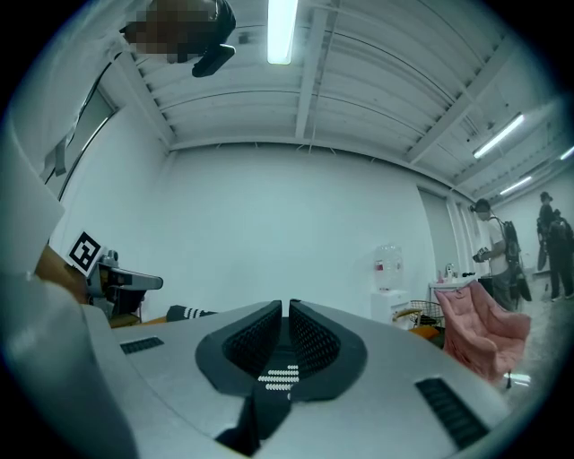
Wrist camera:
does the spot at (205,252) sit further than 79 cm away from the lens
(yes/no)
yes
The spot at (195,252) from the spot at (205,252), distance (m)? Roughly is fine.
0.12 m
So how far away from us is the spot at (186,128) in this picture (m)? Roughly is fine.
1.41 m
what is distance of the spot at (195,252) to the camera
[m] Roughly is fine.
1.27 m
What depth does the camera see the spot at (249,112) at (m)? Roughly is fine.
1.34 m
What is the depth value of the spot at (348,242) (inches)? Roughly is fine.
56 in
